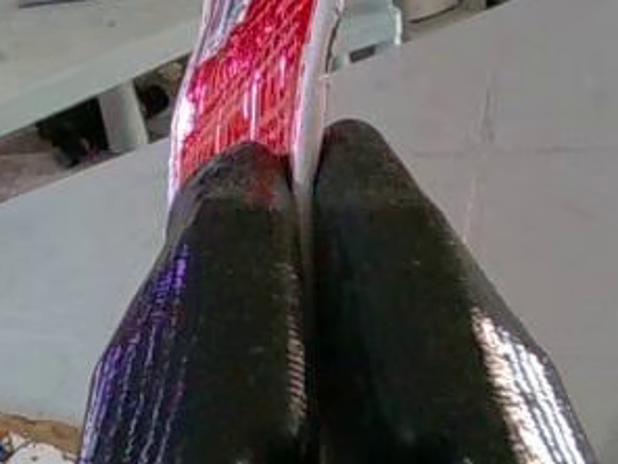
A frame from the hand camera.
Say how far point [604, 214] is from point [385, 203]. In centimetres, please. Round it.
25 centimetres
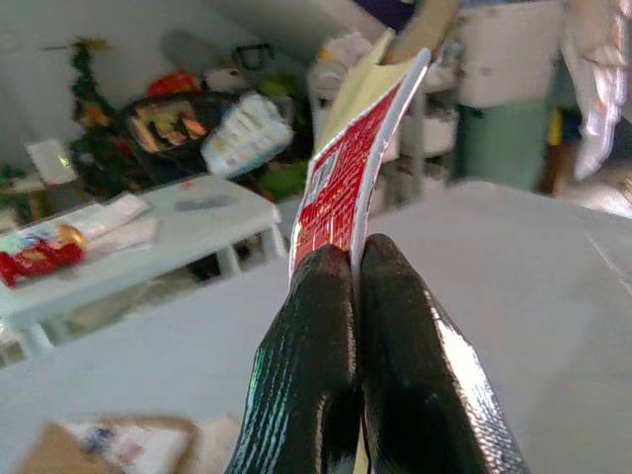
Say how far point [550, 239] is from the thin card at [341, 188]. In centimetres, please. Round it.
36 centimetres
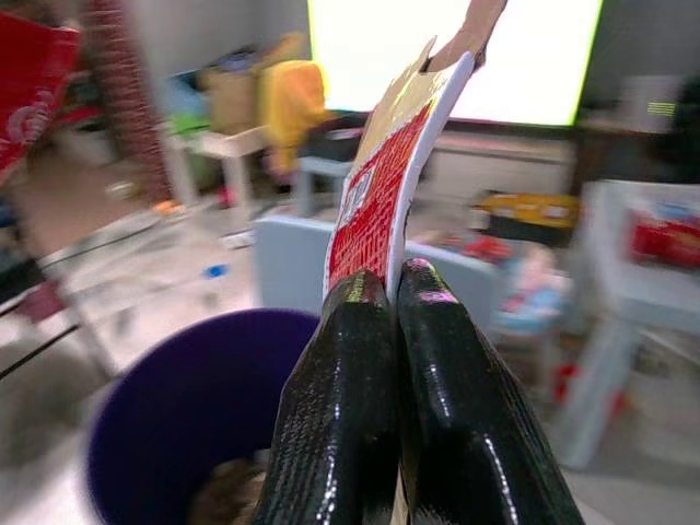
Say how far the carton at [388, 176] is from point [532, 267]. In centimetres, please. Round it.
114 centimetres
